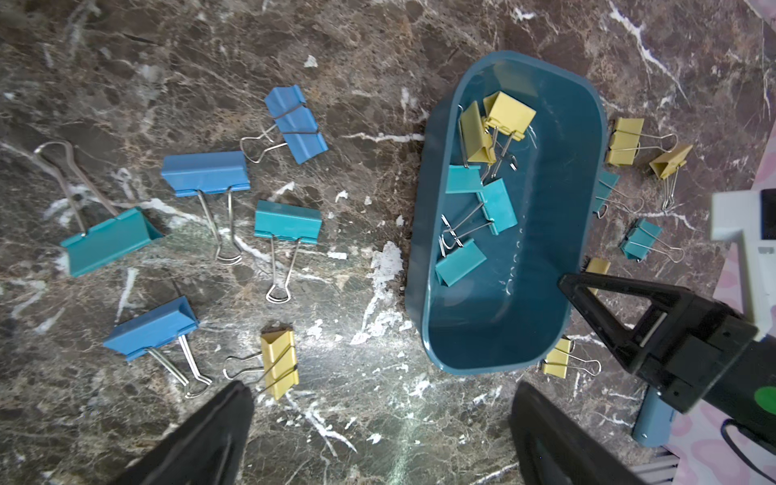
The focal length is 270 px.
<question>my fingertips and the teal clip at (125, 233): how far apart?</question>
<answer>20.4 centimeters</answer>
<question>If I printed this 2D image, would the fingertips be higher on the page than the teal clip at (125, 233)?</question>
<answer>no</answer>
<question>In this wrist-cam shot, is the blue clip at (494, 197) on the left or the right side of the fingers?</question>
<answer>right</answer>
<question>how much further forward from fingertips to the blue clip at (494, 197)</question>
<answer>20.4 centimeters</answer>
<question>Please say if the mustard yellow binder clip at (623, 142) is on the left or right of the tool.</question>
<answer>right</answer>
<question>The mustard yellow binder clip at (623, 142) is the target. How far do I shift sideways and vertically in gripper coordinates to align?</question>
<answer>29.5 centimeters right and 4.1 centimeters up</answer>
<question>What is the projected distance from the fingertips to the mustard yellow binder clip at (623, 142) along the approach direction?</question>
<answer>27.9 centimeters</answer>
